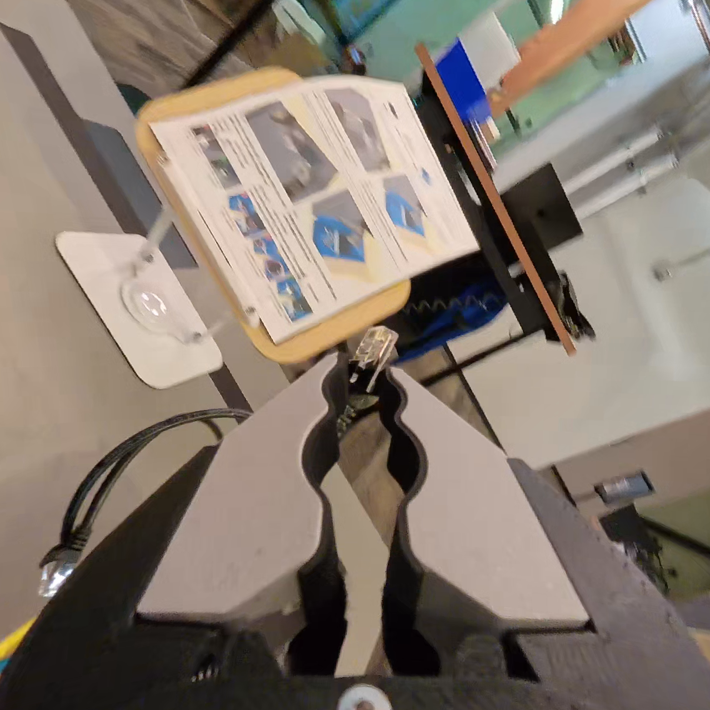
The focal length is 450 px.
Question: Distance of the surface at 213,69 from camera < 800mm? Format: JSON
Answer: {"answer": false}

Question: The surface at 414,208 vs the surface at 533,436, which is nearer the lens? Format: JSON
Answer: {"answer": "surface at 414,208"}

Question: What is the distance between the camera and the surface at 382,516? [mm] Format: JSON
Answer: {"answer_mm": 2223}

Question: What's the depth to the surface at 594,635? [mm] Format: JSON
Answer: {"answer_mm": 57}

Question: Let me know whether the surface at 618,551 is farther from the camera than 100mm. Format: JSON
Answer: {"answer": false}

